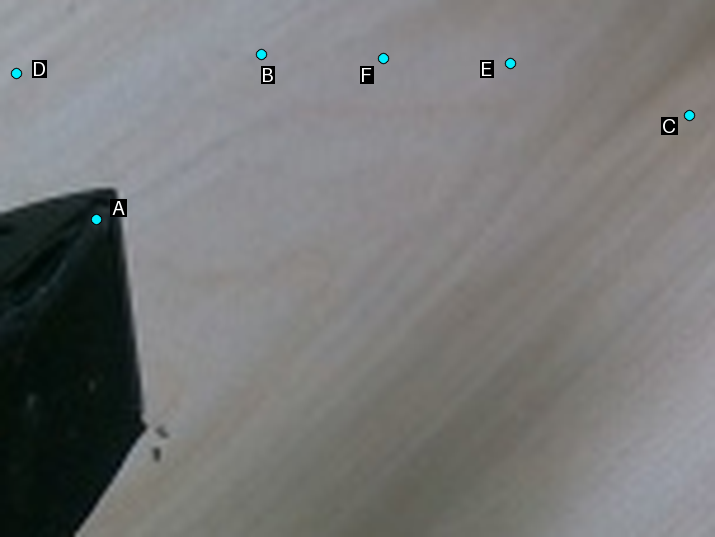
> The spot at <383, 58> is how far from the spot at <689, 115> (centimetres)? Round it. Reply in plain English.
The actual distance between the spot at <689, 115> and the spot at <383, 58> is close to 6 cm.
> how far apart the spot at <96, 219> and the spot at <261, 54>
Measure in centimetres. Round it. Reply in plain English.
The 3D distance between the spot at <96, 219> and the spot at <261, 54> comes to 10 cm.
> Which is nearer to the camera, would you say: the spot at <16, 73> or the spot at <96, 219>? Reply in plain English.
In the comparison between the spot at <16, 73> and the spot at <96, 219>, the closer to the camera is the spot at <96, 219>.
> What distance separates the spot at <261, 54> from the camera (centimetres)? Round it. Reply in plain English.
The distance from the camera to the spot at <261, 54> comes out to 18 cm.
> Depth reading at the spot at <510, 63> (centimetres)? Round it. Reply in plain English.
The z-distance from the camera to the spot at <510, 63> is 18 cm.
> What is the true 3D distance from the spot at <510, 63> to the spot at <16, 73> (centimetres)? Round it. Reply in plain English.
A straight line from the spot at <510, 63> to the spot at <16, 73> would be 8 cm long.
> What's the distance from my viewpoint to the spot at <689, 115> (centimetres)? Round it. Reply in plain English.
From the look of it, the spot at <689, 115> is 17 cm from the camera.
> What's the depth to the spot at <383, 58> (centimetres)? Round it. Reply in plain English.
The distance between the lens and the spot at <383, 58> is 18 cm.
